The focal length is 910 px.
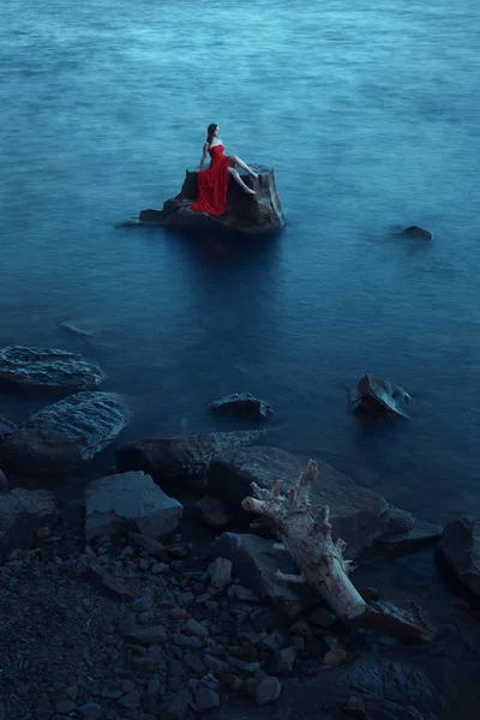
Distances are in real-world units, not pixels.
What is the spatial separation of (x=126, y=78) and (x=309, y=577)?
922 inches

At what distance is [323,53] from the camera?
101 ft

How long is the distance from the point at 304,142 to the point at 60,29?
59.7 feet

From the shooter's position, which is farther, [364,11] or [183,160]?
[364,11]

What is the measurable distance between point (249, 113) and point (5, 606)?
19.0 meters

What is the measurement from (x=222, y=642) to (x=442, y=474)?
3.73 metres

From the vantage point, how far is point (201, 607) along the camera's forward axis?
7.93 meters

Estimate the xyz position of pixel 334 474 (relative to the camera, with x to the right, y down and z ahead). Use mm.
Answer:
(1011, 1229, 9734)

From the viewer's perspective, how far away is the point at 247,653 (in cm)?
741

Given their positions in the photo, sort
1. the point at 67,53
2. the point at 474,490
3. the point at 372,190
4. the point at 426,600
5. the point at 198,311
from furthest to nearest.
the point at 67,53
the point at 372,190
the point at 198,311
the point at 474,490
the point at 426,600

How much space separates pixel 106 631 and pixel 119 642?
0.16 m

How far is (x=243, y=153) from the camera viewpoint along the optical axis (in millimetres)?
20891

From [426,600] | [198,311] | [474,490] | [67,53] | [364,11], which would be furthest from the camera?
[364,11]

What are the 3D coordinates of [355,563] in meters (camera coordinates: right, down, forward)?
(1.12, 1.97, 8.78)

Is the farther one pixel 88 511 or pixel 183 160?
pixel 183 160

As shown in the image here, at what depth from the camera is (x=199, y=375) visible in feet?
40.2

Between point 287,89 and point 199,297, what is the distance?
14.0 meters

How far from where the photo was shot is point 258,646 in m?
7.49

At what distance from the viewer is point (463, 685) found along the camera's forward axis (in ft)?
24.2

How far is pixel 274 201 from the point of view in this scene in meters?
17.0

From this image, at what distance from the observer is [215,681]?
7.07 metres

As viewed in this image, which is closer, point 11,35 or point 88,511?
point 88,511

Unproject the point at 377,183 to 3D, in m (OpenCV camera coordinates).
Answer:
(2.90, -3.73, 19.14)
